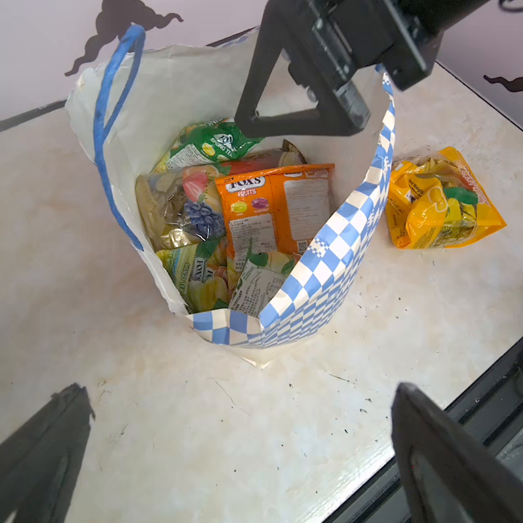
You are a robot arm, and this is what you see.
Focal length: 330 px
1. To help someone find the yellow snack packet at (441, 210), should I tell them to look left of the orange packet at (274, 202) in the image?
no
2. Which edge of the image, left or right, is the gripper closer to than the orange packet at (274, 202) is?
left
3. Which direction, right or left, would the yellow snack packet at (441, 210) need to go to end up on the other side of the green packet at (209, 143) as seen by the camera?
left
